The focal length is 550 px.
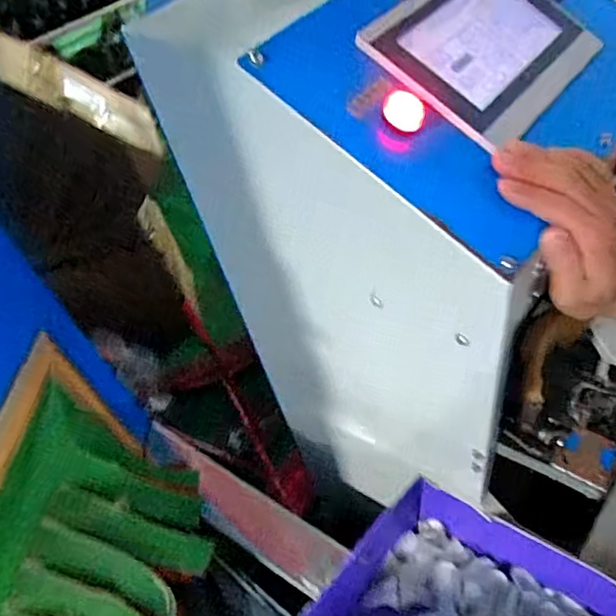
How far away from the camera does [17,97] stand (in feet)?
5.228

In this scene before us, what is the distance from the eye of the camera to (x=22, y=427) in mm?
688

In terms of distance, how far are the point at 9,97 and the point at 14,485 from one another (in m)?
1.228

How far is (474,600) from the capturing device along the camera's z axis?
0.632m

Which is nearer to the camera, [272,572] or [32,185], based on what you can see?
[272,572]

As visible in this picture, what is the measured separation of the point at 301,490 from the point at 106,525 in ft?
3.080

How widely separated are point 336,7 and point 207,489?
2.140 ft

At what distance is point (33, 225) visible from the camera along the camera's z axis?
6.024 feet

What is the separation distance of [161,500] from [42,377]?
0.749 feet

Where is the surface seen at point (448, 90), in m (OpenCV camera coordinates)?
(0.113, -0.167, 0.452)

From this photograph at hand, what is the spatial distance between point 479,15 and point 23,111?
4.685 ft

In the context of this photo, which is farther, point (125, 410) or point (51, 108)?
point (51, 108)

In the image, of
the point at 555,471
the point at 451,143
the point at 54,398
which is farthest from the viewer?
the point at 54,398

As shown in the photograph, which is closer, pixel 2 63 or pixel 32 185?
pixel 2 63

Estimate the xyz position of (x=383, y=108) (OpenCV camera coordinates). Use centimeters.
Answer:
(5.8, -14.2, 42.7)

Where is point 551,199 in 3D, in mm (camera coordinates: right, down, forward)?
(180, -79, 401)

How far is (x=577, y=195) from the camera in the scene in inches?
15.97

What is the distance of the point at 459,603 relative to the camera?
63.5 centimetres

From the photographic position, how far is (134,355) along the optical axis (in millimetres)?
1959

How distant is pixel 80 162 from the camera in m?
1.744

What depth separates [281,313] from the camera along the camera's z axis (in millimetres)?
635

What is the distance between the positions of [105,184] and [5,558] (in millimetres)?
1340

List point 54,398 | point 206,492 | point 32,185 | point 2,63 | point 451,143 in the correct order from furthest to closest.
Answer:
point 32,185 → point 2,63 → point 206,492 → point 54,398 → point 451,143
